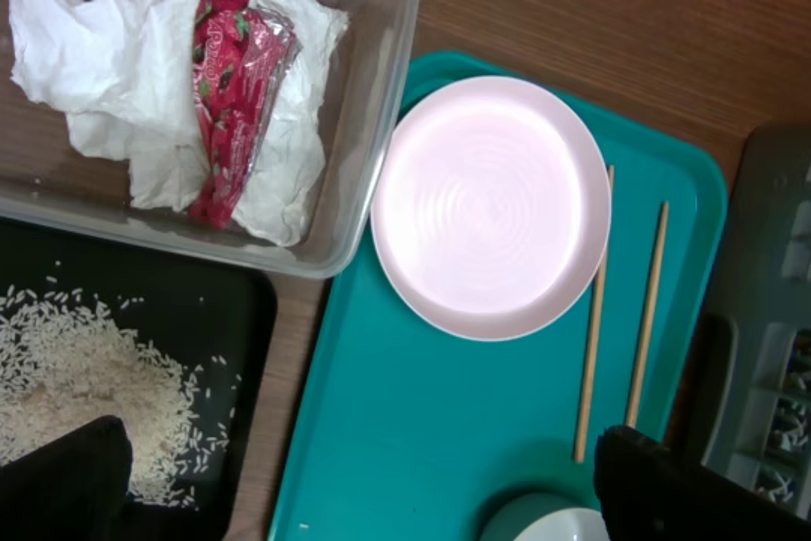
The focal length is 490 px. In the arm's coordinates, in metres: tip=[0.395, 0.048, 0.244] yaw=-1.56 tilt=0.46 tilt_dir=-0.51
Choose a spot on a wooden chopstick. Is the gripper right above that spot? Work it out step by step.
Wooden chopstick: at (666, 208)
Where the gripper would land: (276, 299)
Error right in the image ≈ 0.318 m
Error up in the image ≈ 0.071 m
Image right, in the arm's axes = (cos(yaw), sin(yaw)) = (cos(-1.56), sin(-1.56)) = (0.011, -1.000)
Image up, in the arm's axes = (-sin(yaw), cos(yaw)) = (1.000, 0.011)
Move = error right × image right + error up × image up = 0.318 × (0.011, -1.000) + 0.071 × (1.000, 0.011) = (0.074, -0.317) m
Goal = tip + move = (0.395, 0.048) + (0.074, -0.317) = (0.469, -0.269) m
Distance to move = √(0.074² + (-0.317)²) = 0.326 m
Lined up (within 0.02 m)? 0.326 ≥ 0.02, so no
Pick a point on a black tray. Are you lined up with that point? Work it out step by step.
Black tray: at (5, 250)
Where the gripper would land: (276, 299)
Error right in the image ≈ -0.163 m
Error up in the image ≈ 0.034 m
Image right, in the arm's axes = (cos(yaw), sin(yaw)) = (cos(-1.56), sin(-1.56)) = (0.011, -1.000)
Image up, in the arm's axes = (-sin(yaw), cos(yaw)) = (1.000, 0.011)
Move = error right × image right + error up × image up = -0.163 × (0.011, -1.000) + 0.034 × (1.000, 0.011) = (0.032, 0.163) m
Goal = tip + move = (0.395, 0.048) + (0.032, 0.163) = (0.427, 0.211) m
Distance to move = √(0.032² + 0.163²) = 0.166 m
Lined up (within 0.02 m)? 0.166 ≥ 0.02, so no
